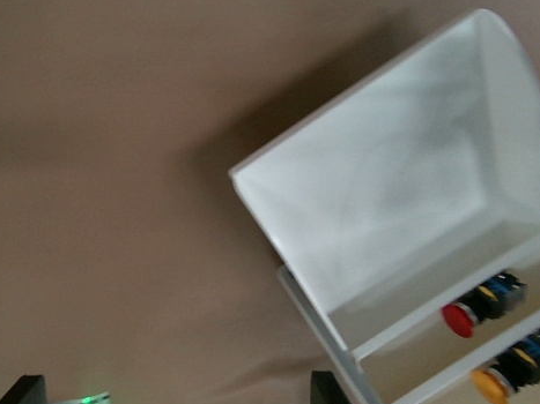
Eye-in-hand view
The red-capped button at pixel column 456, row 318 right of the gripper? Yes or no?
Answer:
yes
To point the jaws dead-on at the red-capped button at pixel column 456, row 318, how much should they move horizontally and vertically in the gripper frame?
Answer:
0.259 m right, 0.068 m down
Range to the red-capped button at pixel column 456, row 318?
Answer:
0.449 m
